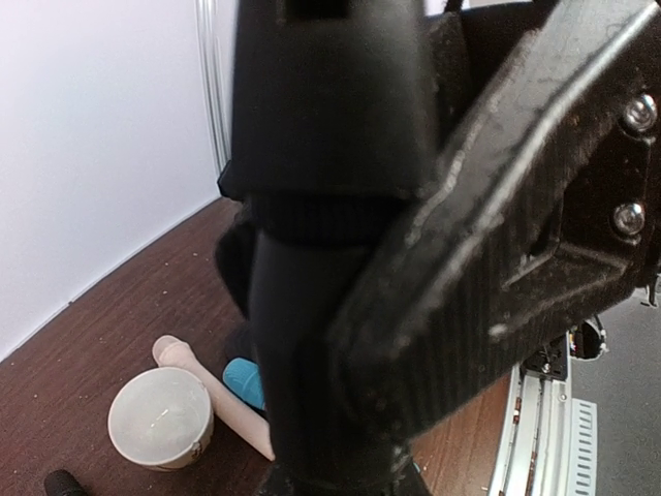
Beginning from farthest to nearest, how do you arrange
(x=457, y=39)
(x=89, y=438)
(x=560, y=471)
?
(x=89, y=438)
(x=560, y=471)
(x=457, y=39)

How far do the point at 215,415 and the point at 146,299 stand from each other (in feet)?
0.89

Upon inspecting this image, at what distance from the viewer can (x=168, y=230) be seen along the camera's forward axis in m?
0.71

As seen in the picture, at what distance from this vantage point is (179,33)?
602 millimetres

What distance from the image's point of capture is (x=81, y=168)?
1.650ft

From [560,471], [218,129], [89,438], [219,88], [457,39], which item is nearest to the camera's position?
[457,39]

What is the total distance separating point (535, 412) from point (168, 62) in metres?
0.90

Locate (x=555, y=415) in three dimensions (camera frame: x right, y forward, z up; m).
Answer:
(0.263, 0.337, -0.191)

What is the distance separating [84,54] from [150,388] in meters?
0.57

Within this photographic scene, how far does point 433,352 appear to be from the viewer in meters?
0.04

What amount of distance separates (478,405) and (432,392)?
39.7 centimetres

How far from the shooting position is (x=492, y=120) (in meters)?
0.04

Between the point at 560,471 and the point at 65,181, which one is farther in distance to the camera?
the point at 65,181

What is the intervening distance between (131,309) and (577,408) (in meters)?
0.67

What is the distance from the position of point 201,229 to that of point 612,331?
80.8 cm

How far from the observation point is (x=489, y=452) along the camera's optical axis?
1.038ft

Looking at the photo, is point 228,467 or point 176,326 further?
point 176,326

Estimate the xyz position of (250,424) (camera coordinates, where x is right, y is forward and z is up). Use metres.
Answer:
(-0.092, 0.326, -0.172)

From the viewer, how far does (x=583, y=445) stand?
0.979ft

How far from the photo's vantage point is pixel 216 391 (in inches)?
13.87

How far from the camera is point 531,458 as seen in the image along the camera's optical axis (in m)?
0.30

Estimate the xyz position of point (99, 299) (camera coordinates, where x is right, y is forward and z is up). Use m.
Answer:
(-0.429, 0.521, -0.073)
